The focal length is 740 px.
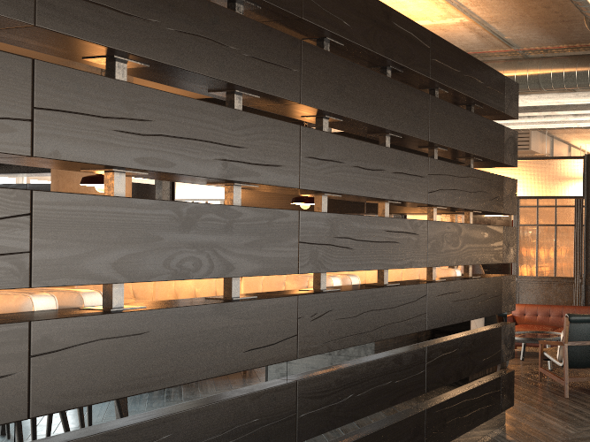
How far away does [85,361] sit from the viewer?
9.00 ft

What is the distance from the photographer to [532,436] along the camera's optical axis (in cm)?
524

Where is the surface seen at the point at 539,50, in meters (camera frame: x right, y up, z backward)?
(1.95, 1.46, -6.02)

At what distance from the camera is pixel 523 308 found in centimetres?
962

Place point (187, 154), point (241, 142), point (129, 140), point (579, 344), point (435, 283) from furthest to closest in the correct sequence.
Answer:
1. point (579, 344)
2. point (435, 283)
3. point (241, 142)
4. point (187, 154)
5. point (129, 140)

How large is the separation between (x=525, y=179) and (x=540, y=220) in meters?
1.19

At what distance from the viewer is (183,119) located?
3063mm

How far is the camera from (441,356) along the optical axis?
4693mm

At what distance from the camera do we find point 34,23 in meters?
2.64

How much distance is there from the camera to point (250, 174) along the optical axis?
3337mm

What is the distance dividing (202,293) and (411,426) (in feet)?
4.77

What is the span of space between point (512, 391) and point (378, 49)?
3023 mm

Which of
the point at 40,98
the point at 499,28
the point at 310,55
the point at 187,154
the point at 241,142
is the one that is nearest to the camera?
the point at 40,98

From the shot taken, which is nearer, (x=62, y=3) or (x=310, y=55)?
(x=62, y=3)

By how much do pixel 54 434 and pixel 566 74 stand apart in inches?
176

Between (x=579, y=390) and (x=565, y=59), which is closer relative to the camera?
(x=565, y=59)

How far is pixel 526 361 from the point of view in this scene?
340 inches

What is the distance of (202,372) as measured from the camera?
3.12 meters

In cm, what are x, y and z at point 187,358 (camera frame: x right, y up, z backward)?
(-37, -51, -307)

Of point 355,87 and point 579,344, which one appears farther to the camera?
point 579,344

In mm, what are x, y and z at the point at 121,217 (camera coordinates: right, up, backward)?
(-532, 10, -2853)

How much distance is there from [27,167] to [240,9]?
5.45 meters

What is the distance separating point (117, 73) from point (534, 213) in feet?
30.6
